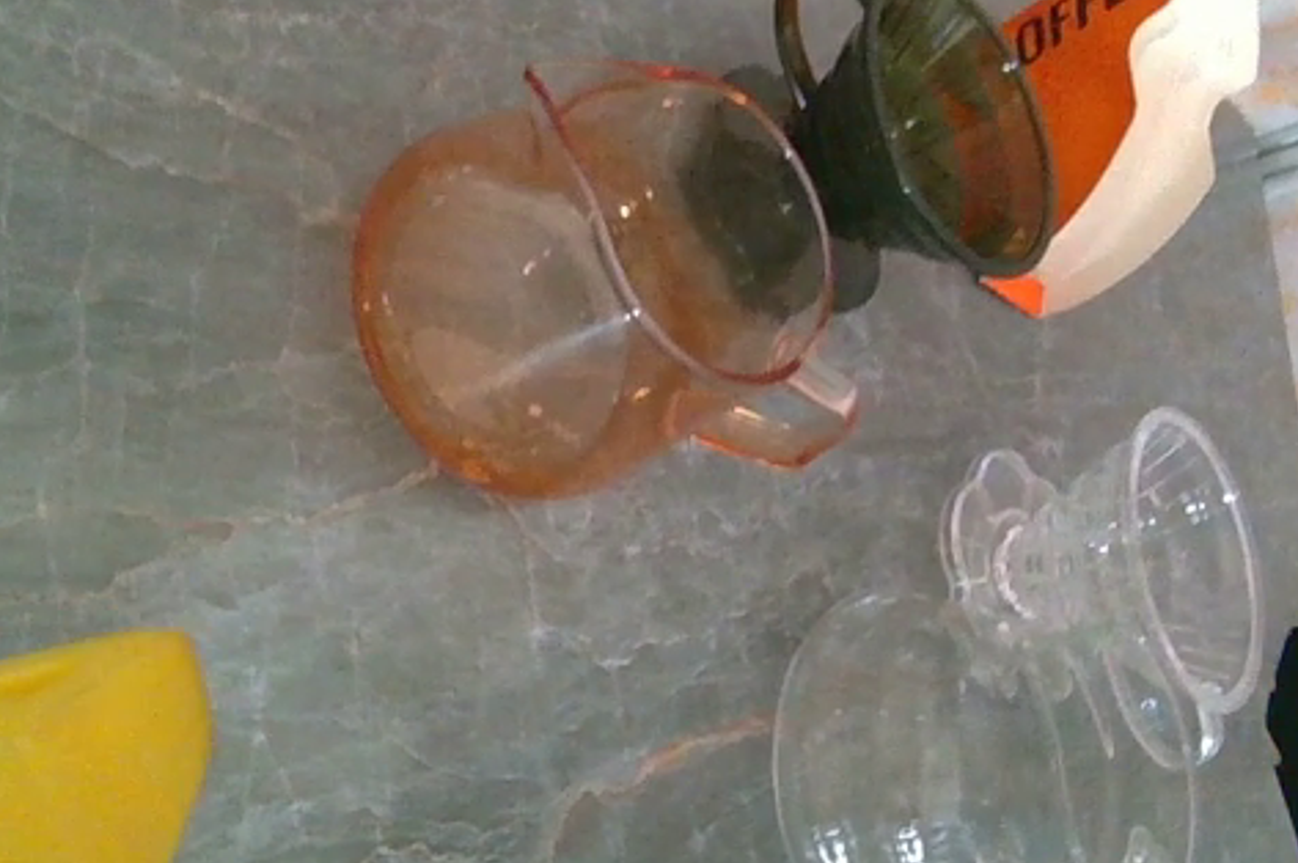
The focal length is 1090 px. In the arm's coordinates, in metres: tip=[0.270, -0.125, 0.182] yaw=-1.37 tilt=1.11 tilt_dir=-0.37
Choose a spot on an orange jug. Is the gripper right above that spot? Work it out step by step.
Orange jug: pixel (540, 306)
Going straight down, the gripper lands at: (74, 714)
Gap right in the picture ≈ 0.075 m
Gap up in the picture ≈ 0.095 m
Picture right, in the arm's axes = (cos(yaw), sin(yaw)) = (cos(-1.37), sin(-1.37)) = (0.199, -0.980)
Picture up, in the arm's axes = (-sin(yaw), cos(yaw)) = (0.980, 0.199)
Move = gap right * picture right + gap up * picture up = 0.075 * (0.199, -0.980) + 0.095 * (0.980, 0.199) = (0.108, -0.055) m
New position = tip + move = (0.270, -0.125) + (0.108, -0.055) = (0.378, -0.180) m
Length of the move = sqrt(0.108^2 + (-0.055)^2) = 0.121 m
Lined up (within 0.02 m)? 0.121 >= 0.02, so no
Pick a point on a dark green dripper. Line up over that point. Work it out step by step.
Dark green dripper: pixel (928, 114)
Going straight down, the gripper lands at: (74, 714)
Gap right in the picture ≈ 0.218 m
Gap up in the picture ≈ 0.203 m
Picture right, in the arm's axes = (cos(yaw), sin(yaw)) = (cos(-1.37), sin(-1.37)) = (0.199, -0.980)
Picture up, in the arm's axes = (-sin(yaw), cos(yaw)) = (0.980, 0.199)
Move = gap right * picture right + gap up * picture up = 0.218 * (0.199, -0.980) + 0.203 * (0.980, 0.199) = (0.242, -0.173) m
New position = tip + move = (0.270, -0.125) + (0.242, -0.173) = (0.512, -0.298) m
Length of the move = sqrt(0.242^2 + (-0.173)^2) = 0.297 m
Lined up already (within 0.02 m)? 0.297 >= 0.02, so no
